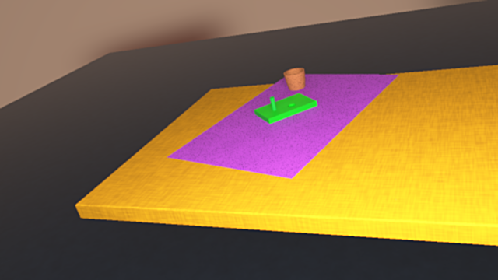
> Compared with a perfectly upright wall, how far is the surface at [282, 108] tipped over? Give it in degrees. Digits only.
90
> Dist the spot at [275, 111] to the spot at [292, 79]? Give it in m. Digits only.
0.137
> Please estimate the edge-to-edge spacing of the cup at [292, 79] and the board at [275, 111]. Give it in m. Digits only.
0.047
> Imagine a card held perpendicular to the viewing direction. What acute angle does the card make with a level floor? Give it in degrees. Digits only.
66
